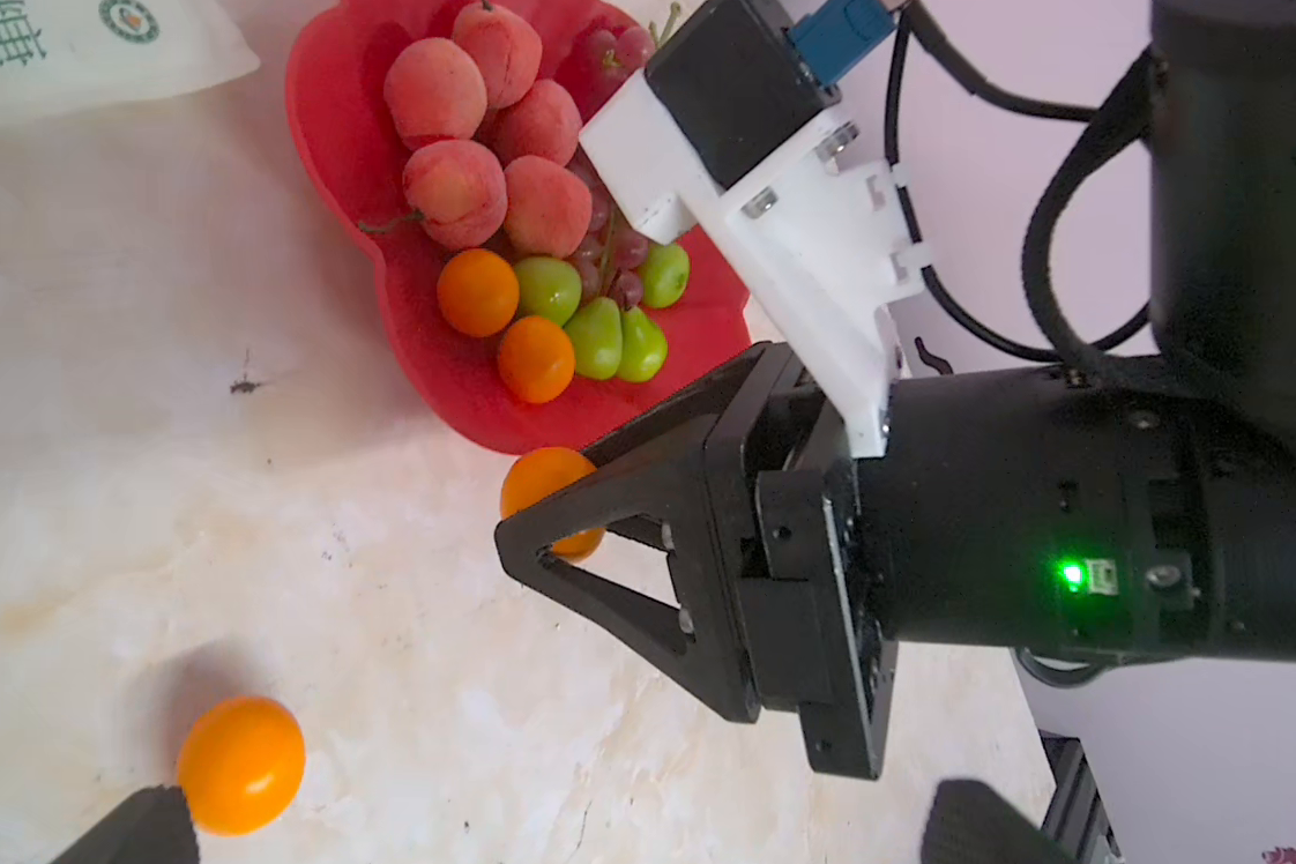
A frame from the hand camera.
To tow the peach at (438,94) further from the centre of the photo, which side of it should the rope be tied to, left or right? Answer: left
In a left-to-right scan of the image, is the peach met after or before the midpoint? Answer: before
